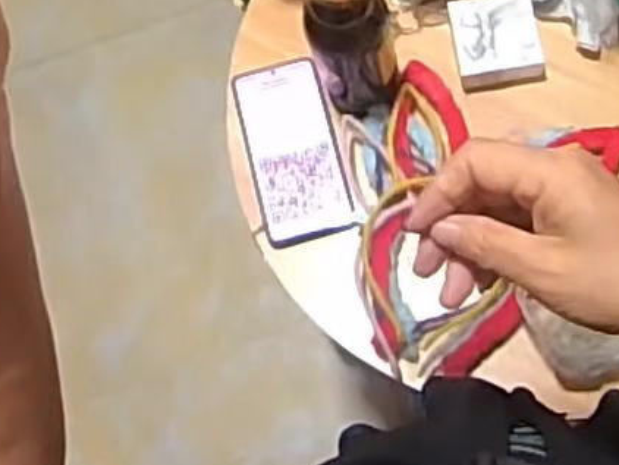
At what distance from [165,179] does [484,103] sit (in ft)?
2.628

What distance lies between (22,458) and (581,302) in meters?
0.223

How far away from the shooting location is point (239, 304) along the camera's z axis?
4.929 ft

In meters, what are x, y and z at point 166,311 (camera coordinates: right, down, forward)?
(-0.214, 0.119, 1.512)

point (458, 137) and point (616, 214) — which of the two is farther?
point (458, 137)

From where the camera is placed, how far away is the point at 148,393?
1488 mm

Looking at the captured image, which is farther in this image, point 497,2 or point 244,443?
point 244,443

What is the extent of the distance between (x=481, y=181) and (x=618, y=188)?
58mm

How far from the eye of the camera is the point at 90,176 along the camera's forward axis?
153.4 cm

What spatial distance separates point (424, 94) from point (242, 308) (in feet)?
2.509

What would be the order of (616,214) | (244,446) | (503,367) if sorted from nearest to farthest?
(616,214) < (503,367) < (244,446)

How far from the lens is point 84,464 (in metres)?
1.468

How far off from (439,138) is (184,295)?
2.608 feet

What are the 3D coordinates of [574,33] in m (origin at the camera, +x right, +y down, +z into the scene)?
(0.240, -0.181, 0.807)

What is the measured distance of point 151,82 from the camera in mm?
1514

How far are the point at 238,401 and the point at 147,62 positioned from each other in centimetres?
54.7

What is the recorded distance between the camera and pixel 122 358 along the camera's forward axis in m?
1.501

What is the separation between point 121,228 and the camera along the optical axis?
1533mm

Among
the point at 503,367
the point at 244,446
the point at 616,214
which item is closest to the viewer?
the point at 616,214

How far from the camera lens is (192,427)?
1.479 meters

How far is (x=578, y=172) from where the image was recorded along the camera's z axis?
14.40 inches

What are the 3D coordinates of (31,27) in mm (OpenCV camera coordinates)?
(-474, -360, 1682)
